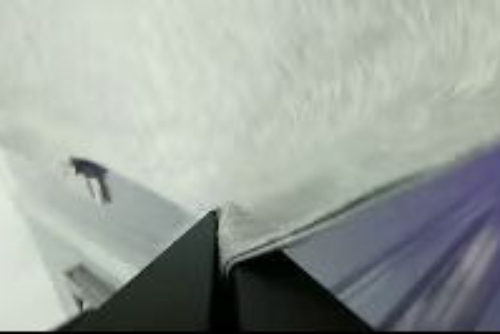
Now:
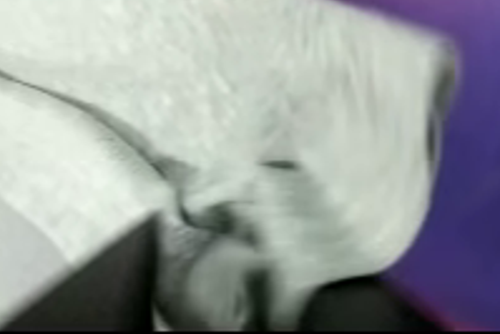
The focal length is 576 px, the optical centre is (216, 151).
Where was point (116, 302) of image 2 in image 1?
on the gripper
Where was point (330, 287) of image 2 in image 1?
on the gripper
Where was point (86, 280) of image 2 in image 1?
on the gripper
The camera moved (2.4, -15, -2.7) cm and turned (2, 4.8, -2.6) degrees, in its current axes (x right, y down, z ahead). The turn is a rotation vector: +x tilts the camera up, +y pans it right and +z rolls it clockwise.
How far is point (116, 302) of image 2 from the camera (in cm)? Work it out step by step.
Match in image 1: it moves with the camera, so can't triangulate
Estimated depth ≈ 13.3 cm
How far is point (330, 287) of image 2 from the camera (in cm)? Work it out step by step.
Match in image 1: it moves with the camera, so can't triangulate
Estimated depth ≈ 14.1 cm
